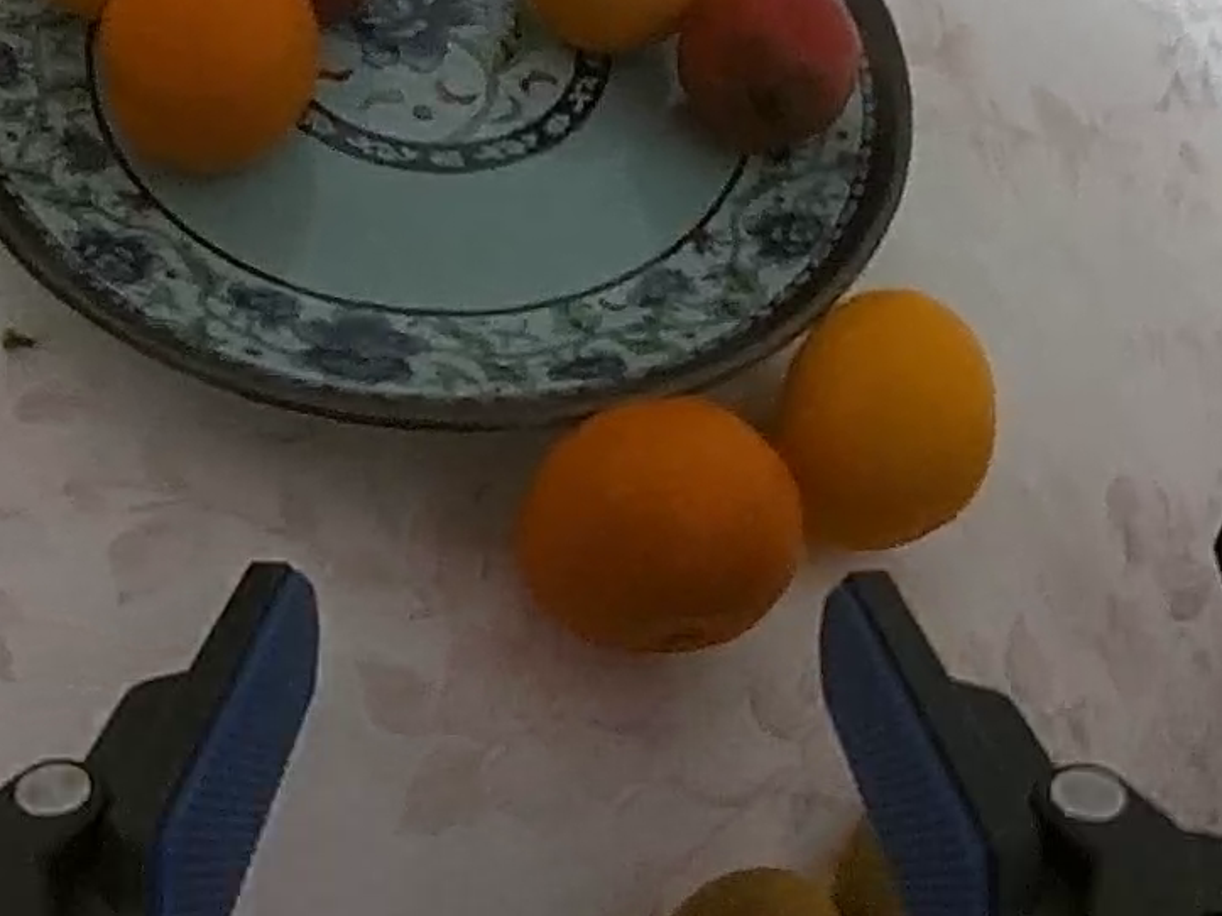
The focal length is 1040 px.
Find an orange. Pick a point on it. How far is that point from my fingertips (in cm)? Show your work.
Where the fingertips would meet: pixel (559, 591), depth: about 13.1 cm
Orange: pixel (656, 519), depth: about 11.9 cm
Ahead = object depth - fingertip depth = 11.9 - 13.1 = -1.2 cm
Right of the fingertips: about 1.1 cm
Down from the fingertips: about -1.2 cm
Straight-line distance = sqrt(ahead^2 + right^2 + down^2) = sqrt((-1.2)^2 + 1.1^2 + (-1.2)^2) = 2.0 cm
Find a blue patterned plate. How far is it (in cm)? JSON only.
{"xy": [497, 229], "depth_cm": 16.6}
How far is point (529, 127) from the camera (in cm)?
17.8
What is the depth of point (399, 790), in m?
0.124
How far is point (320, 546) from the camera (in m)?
0.138
